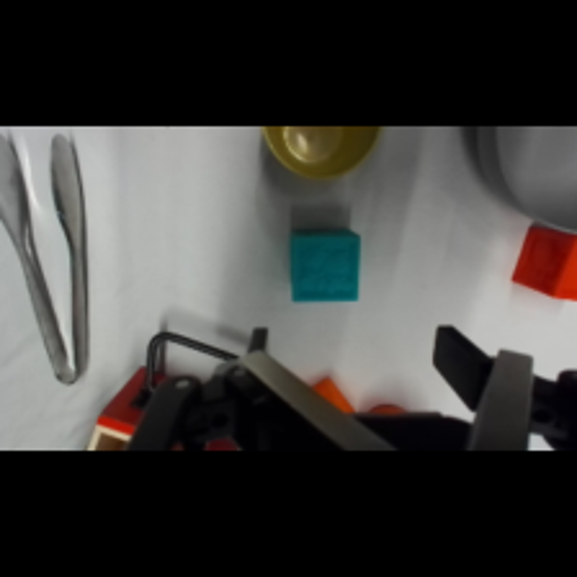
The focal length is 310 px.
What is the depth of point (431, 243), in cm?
30.4
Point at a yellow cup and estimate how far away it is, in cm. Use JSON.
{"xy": [307, 150], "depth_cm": 27.5}
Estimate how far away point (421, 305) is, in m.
0.323
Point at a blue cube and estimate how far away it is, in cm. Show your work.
Pixel: (325, 266)
Edge pixels: (292, 265), (359, 265)
Size in pixels = 359 - 292 = 67 px
Actual size ~ 5.5 cm
Depth = focal length * actual size / size in pixels = 310 * 5.5 / 67 = 25.4 cm
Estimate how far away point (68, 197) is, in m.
0.273
